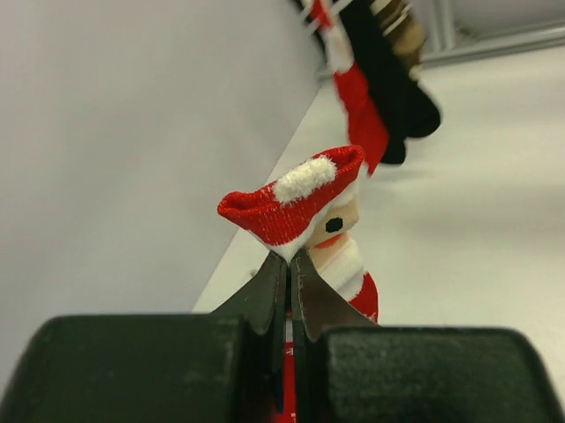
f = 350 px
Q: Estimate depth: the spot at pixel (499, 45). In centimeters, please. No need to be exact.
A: 64 cm
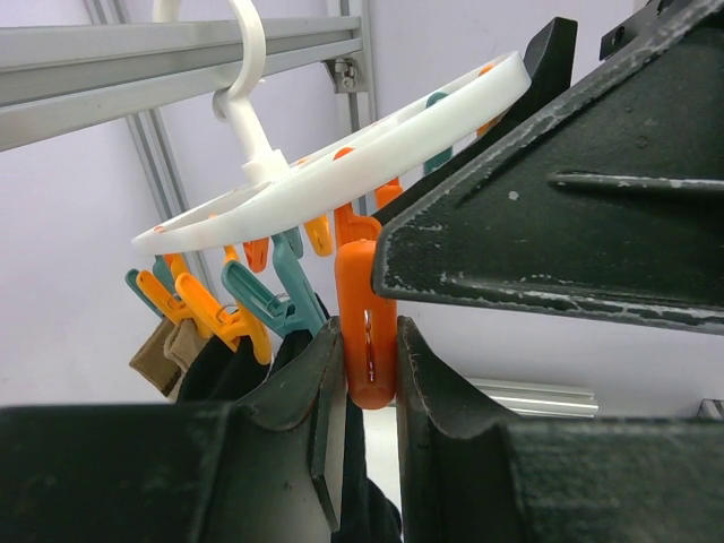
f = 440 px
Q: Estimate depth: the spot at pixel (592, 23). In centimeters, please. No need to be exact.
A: 42 cm
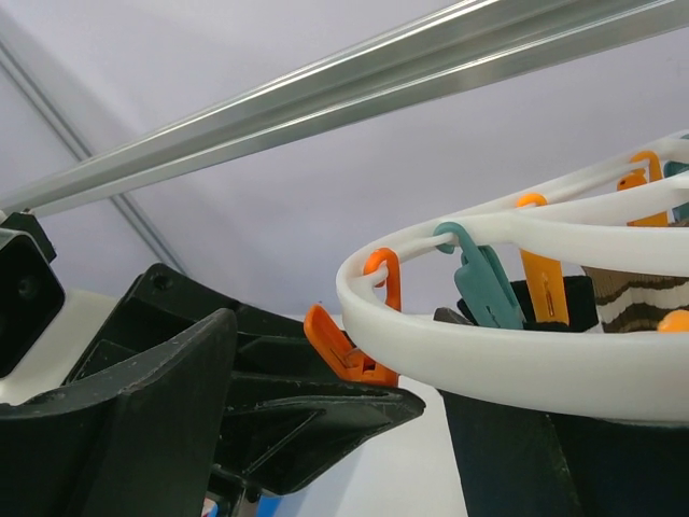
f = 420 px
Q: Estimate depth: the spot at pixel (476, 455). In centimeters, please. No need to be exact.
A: 11 cm
